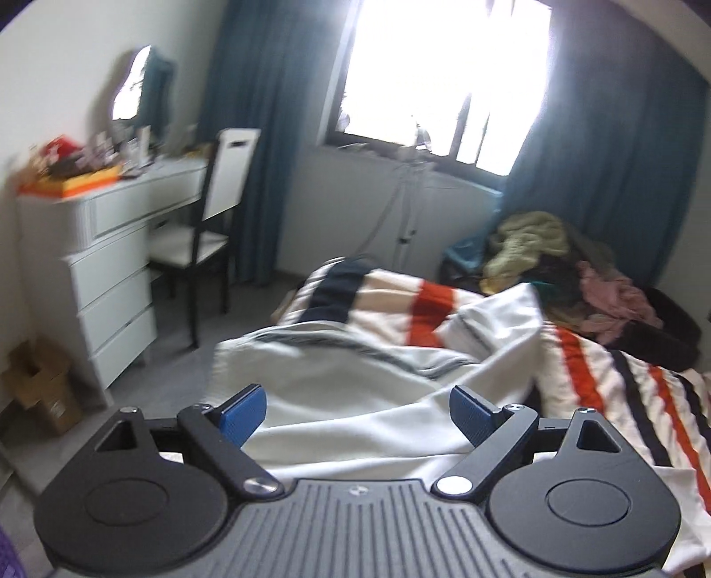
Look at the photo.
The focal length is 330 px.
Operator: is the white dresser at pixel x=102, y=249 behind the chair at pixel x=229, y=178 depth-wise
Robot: Nope
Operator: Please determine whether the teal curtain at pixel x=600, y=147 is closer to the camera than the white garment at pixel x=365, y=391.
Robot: Nope
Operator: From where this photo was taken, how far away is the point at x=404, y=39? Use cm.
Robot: That's 153.0 centimeters.
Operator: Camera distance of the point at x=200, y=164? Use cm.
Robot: Its depth is about 130.3 centimeters.
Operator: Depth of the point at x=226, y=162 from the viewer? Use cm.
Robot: 118.1 centimeters from the camera.
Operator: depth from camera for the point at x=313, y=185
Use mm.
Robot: I'd estimate 1934 millimeters.
